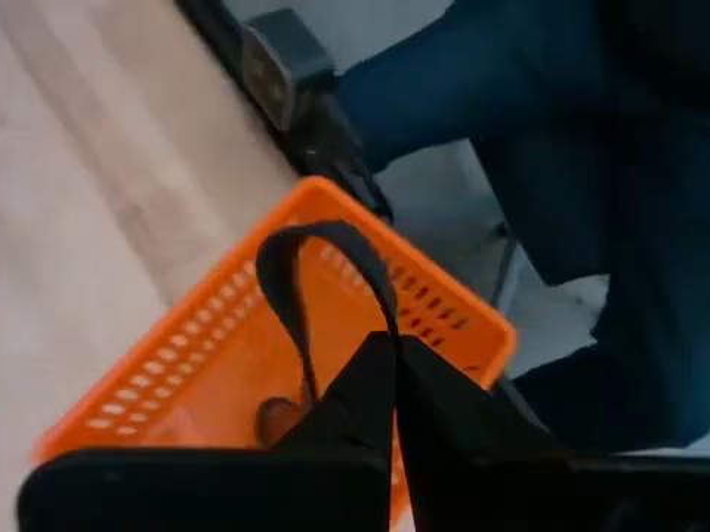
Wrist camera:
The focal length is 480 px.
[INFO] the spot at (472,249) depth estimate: 43.4 inches
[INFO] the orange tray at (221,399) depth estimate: 9.5 inches
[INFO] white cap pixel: no white cap in this image
